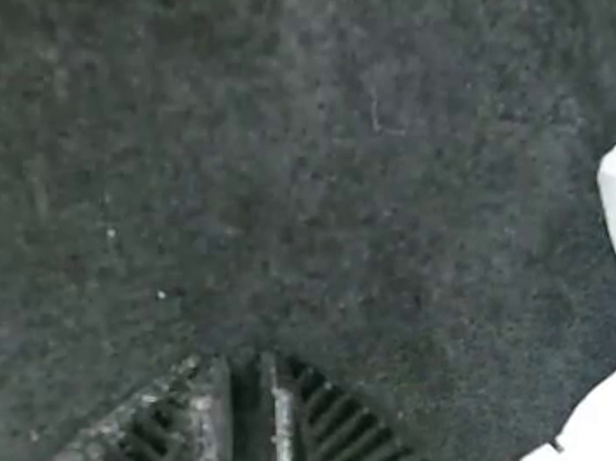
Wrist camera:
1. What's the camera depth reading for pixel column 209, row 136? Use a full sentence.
Relative to the camera, pixel column 209, row 136 sits at a depth of 120 mm.
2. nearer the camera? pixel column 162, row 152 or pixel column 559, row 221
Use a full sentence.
From the camera's viewpoint, the closer of pixel column 162, row 152 and pixel column 559, row 221 is pixel column 162, row 152.
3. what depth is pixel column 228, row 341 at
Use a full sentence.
In camera coordinates, pixel column 228, row 341 has a depth of 128 mm.
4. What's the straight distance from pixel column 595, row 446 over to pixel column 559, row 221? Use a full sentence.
distance from pixel column 595, row 446 to pixel column 559, row 221 is roughly 43 mm
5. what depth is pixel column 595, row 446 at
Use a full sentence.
The distance between the lens and pixel column 595, row 446 is 146 mm.
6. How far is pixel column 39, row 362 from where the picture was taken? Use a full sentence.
Looking through the camera, pixel column 39, row 362 is about 120 mm away.
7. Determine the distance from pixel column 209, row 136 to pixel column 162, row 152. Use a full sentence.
The vector from pixel column 209, row 136 to pixel column 162, row 152 has a length of 7 mm.
